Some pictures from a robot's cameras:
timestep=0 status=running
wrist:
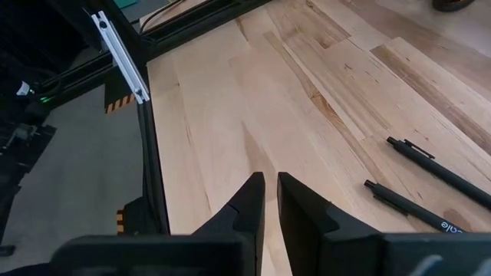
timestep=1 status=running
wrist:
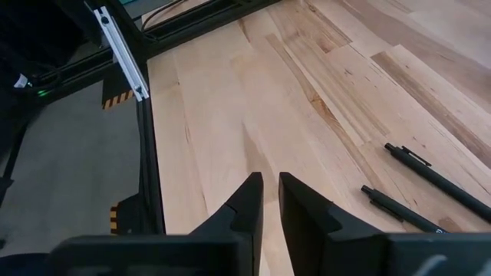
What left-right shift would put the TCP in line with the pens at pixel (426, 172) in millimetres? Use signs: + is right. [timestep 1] +152
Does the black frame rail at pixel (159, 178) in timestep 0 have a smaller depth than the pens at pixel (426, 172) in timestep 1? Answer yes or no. no
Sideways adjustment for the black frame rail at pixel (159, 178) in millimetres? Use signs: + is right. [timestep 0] -126
